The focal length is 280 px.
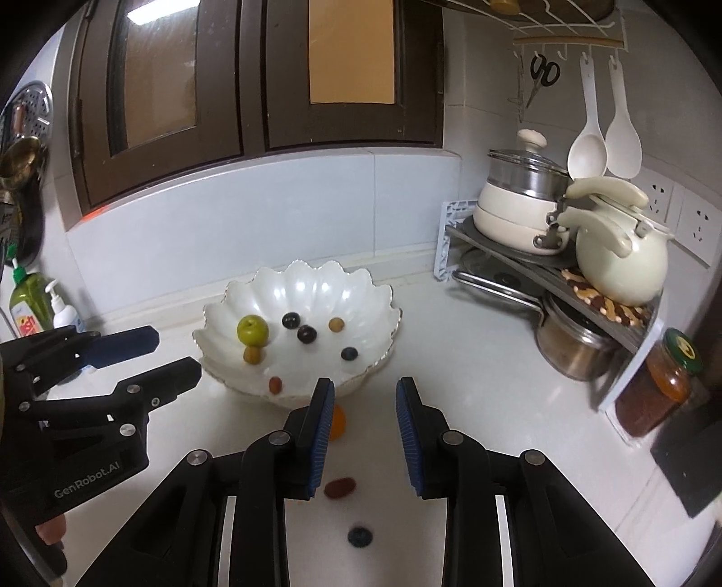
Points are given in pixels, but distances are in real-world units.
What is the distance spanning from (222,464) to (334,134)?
52.1 cm

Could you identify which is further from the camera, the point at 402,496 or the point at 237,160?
the point at 237,160

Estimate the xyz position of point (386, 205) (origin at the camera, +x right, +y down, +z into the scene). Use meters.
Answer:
(0.039, -0.192, 0.485)

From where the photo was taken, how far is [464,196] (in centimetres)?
52.5

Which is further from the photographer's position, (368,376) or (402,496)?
(368,376)

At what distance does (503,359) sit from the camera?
14.98 inches

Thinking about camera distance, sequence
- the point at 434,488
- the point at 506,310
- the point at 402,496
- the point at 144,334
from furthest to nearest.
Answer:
the point at 506,310 → the point at 402,496 → the point at 144,334 → the point at 434,488

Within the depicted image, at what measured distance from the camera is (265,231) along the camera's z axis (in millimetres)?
436

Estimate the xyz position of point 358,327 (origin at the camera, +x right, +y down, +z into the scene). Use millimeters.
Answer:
(-11, 25, 414)

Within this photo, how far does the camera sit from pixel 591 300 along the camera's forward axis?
274mm

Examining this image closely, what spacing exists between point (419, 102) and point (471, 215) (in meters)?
0.26

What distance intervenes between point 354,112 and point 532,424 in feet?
1.89

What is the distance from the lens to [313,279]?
1.549ft

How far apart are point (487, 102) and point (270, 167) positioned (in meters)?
0.44

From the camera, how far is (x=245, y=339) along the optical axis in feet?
1.21

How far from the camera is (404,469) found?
0.840 feet

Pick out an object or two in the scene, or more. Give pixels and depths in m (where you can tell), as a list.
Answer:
- orange fruit (338, 422)
- jar (668, 379)
- red-brown date (340, 487): 0.230 m
- blueberry (359, 537): 0.188 m
- corner rack (564, 272): 0.327 m
- green fruit (252, 330): 0.367 m

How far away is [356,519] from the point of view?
21.2 cm
